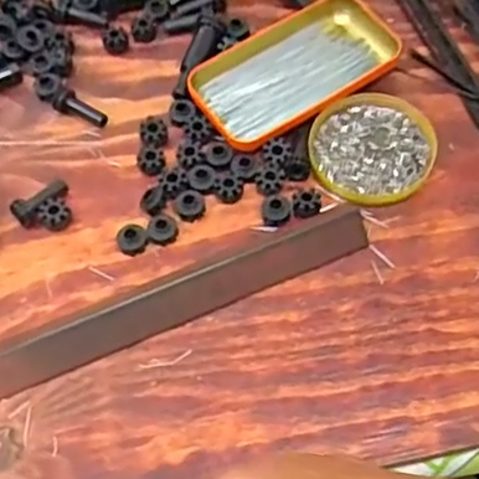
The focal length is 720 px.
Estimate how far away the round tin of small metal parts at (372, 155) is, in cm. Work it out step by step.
Opposite edges: (307, 144), (438, 144)
Physical size ≈ 8.8 cm
Size in pixels = 438 - 307 = 131 px
Distance = focal length × physical size / size in pixels = 720 × 8.8 / 131 = 48.4 cm
